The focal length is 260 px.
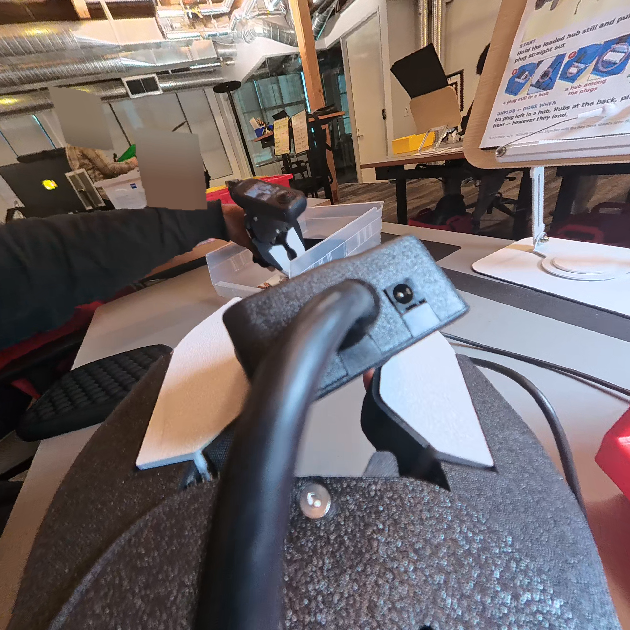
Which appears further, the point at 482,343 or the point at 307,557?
the point at 482,343

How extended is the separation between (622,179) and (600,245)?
141.15 inches

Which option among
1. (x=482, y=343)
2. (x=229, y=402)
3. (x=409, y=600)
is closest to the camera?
(x=409, y=600)

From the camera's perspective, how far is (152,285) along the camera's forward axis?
2.405ft

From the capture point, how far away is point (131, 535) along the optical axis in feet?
0.148

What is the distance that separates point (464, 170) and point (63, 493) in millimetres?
1982

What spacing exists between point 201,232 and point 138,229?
0.084 meters

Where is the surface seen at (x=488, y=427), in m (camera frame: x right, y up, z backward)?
(0.044, -0.028, -0.067)

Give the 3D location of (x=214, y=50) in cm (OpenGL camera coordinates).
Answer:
(-184.9, 487.2, -486.1)

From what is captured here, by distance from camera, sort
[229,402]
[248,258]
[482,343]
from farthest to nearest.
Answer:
[248,258] → [482,343] → [229,402]

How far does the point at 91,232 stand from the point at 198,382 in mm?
396

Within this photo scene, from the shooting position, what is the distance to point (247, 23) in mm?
4202

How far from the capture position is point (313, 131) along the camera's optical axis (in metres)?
3.085

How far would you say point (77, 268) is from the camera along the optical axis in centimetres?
34.4

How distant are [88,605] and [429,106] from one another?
2.338 metres

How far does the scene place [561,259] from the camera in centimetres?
37.3

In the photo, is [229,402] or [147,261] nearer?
[229,402]

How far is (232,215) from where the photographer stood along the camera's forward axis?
0.424 m

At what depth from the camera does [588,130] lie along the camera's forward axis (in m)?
0.275

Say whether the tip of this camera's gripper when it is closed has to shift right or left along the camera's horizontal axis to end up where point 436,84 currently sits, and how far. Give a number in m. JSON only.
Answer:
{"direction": "right", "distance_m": 0.738}

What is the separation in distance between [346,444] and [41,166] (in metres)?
6.823

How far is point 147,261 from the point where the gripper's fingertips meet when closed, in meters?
0.357

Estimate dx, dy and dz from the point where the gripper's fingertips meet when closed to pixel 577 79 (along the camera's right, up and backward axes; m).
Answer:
(0.278, 0.241, -0.136)

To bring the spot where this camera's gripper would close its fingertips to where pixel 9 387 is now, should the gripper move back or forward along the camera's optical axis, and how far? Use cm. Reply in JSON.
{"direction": "forward", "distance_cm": 55.2}

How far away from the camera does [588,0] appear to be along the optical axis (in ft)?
0.882

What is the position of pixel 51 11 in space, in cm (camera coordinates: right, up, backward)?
(-346.8, 398.5, -347.6)

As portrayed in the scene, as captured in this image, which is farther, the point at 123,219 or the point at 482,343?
the point at 123,219
